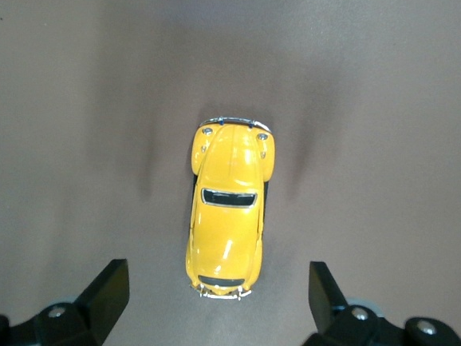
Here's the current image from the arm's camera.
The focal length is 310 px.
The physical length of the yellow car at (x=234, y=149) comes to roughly 4.3 inches.
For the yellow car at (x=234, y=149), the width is 1.6 inches.
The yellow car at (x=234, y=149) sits 6.6 inches from the camera.
